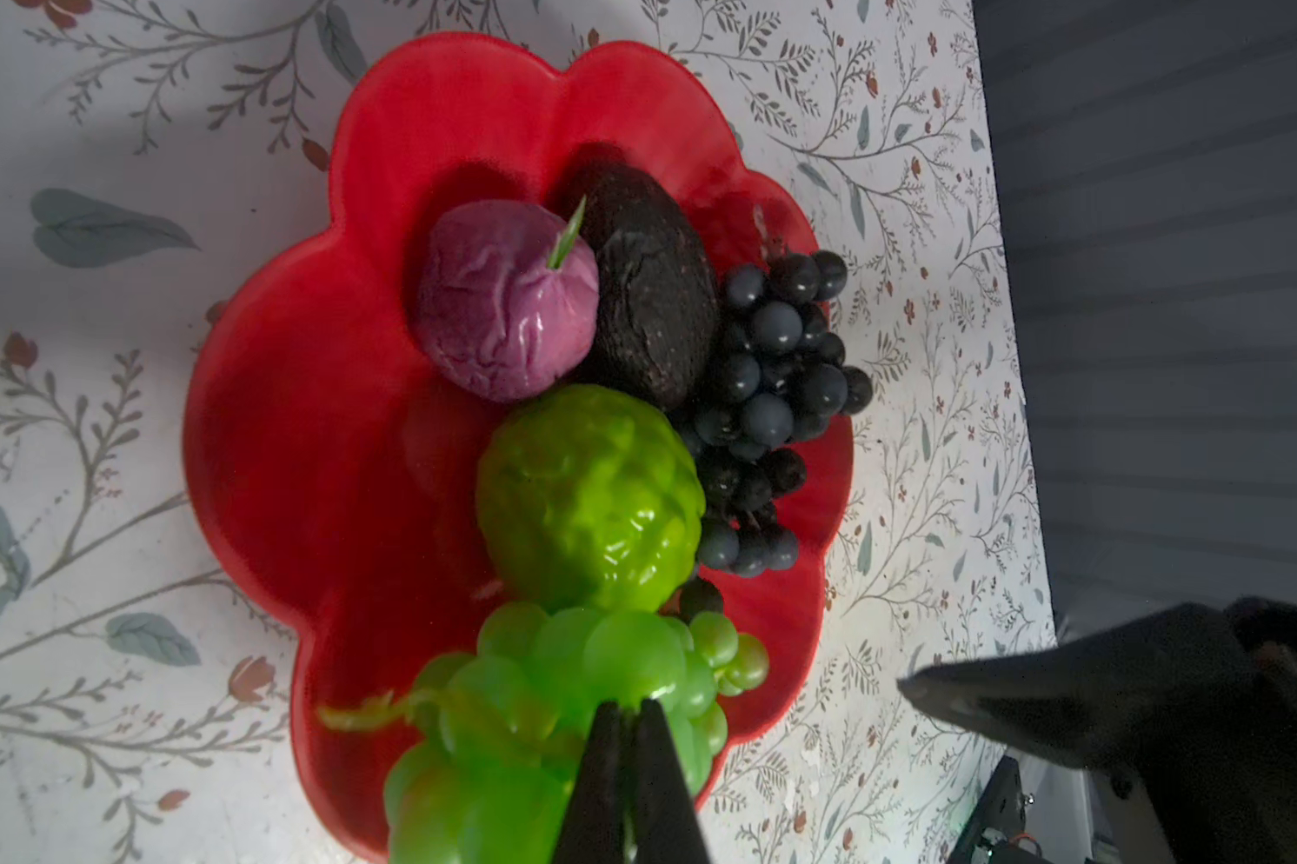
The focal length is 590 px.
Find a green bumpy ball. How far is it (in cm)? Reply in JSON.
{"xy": [586, 498], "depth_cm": 16.6}
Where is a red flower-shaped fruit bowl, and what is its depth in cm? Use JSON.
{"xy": [331, 436], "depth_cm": 16.2}
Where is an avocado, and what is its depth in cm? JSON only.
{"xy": [655, 314], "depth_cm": 20.0}
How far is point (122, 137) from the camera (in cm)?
15.2
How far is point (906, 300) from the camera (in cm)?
42.8
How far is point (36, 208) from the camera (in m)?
0.14
